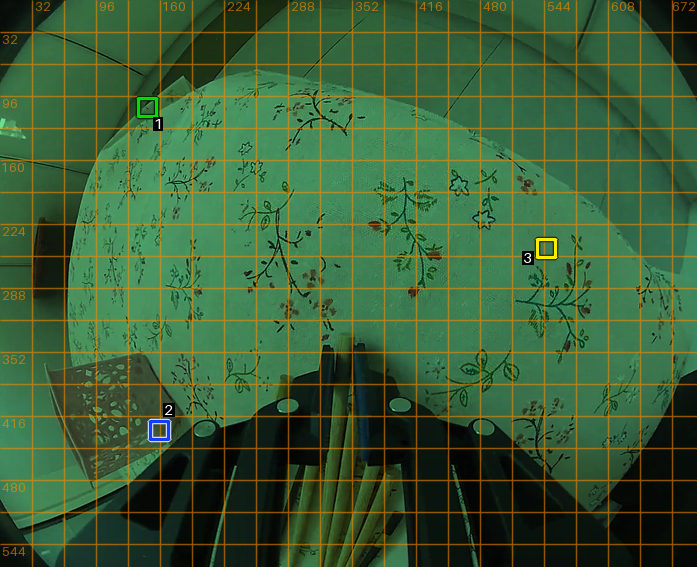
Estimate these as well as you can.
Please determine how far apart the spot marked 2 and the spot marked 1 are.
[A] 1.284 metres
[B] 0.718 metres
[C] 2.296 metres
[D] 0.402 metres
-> [D] 0.402 metres
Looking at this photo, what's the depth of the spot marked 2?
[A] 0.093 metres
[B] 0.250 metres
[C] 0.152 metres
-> [C] 0.152 metres
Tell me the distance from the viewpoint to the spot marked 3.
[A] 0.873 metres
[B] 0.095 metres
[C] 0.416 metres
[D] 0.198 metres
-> [B] 0.095 metres
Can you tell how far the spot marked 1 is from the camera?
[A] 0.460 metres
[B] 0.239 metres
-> [B] 0.239 metres
